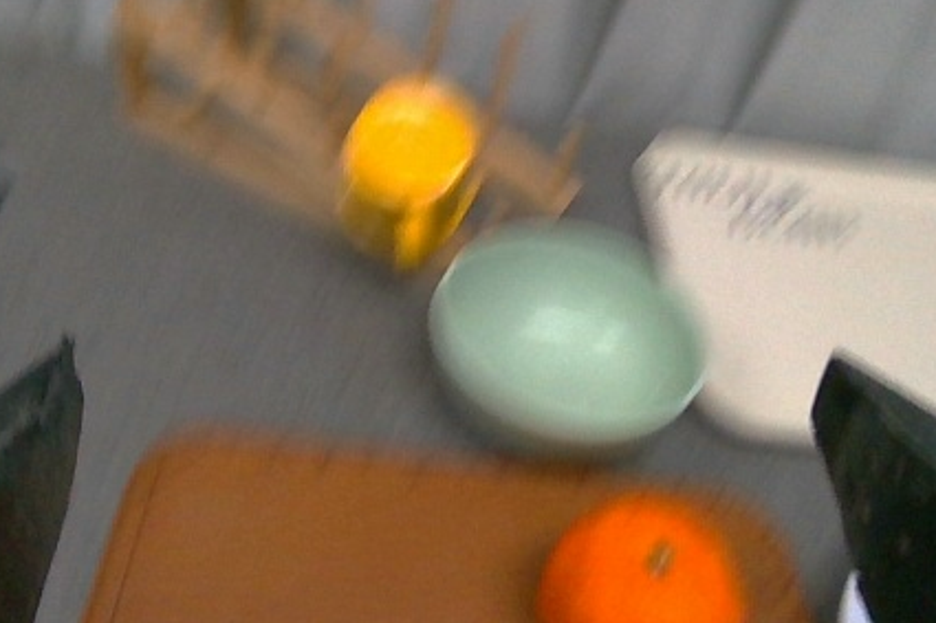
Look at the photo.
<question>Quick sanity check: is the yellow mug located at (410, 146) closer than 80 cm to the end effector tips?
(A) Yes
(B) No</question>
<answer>(A)</answer>
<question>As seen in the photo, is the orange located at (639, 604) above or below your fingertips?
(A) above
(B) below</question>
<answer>(B)</answer>
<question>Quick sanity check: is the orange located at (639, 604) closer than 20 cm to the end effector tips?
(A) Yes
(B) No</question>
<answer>(B)</answer>
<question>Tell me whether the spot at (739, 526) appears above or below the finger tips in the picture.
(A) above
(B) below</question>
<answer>(B)</answer>
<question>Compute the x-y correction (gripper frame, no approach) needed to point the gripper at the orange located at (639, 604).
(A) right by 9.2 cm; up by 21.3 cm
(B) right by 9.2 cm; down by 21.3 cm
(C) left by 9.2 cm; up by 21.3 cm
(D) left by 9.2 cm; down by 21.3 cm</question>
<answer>(B)</answer>
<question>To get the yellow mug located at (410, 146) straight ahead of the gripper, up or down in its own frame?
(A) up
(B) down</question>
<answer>(B)</answer>
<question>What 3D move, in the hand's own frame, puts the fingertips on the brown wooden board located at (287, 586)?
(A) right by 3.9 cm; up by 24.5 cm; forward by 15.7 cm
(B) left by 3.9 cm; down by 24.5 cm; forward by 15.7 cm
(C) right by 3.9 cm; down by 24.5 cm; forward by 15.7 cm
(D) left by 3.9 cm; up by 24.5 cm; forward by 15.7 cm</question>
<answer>(B)</answer>
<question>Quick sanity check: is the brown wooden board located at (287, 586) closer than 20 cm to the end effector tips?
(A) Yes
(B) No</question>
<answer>(B)</answer>
